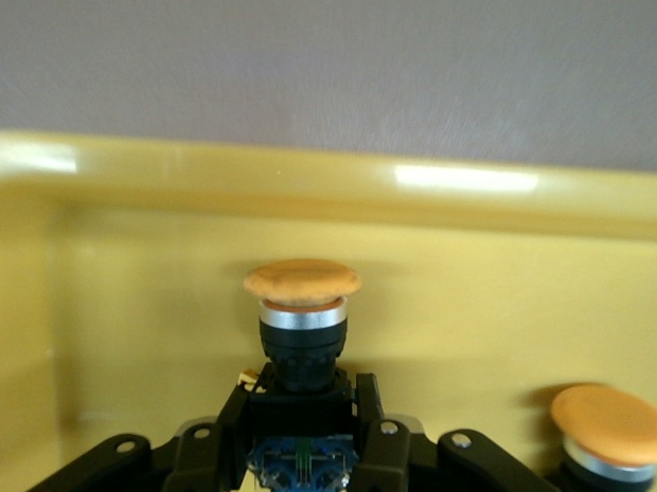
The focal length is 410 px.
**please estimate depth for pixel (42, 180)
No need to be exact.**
around 0.12 m

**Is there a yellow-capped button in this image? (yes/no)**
yes

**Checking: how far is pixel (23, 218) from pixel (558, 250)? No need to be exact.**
around 0.19 m

